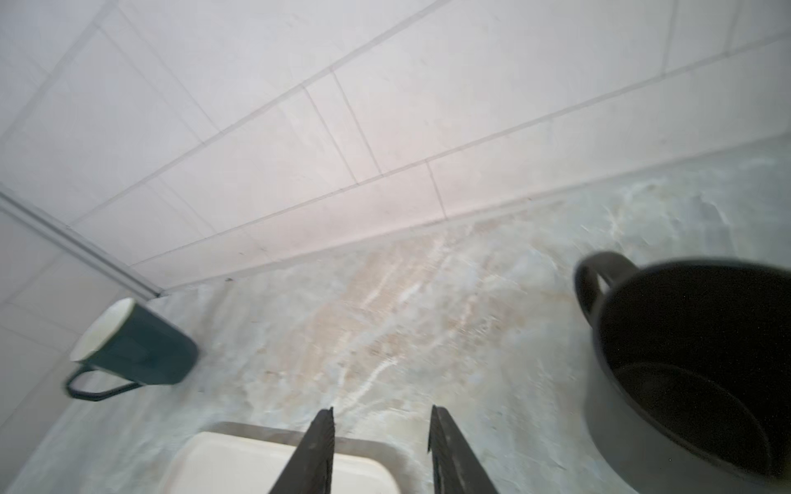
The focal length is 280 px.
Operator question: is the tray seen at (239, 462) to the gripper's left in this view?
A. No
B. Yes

B

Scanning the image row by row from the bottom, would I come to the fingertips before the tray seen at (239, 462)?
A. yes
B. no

B

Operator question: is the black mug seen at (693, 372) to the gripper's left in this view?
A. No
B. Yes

A

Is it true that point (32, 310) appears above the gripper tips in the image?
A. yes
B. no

A

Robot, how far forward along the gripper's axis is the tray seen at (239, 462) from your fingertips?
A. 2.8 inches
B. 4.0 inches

B

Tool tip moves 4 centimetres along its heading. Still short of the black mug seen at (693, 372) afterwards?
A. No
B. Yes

B

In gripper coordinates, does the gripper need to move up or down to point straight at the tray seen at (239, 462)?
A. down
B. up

A

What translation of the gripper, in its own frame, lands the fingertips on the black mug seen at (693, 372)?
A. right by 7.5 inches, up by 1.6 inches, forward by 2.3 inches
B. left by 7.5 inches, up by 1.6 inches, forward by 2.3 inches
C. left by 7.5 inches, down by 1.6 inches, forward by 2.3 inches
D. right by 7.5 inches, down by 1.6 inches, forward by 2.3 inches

D

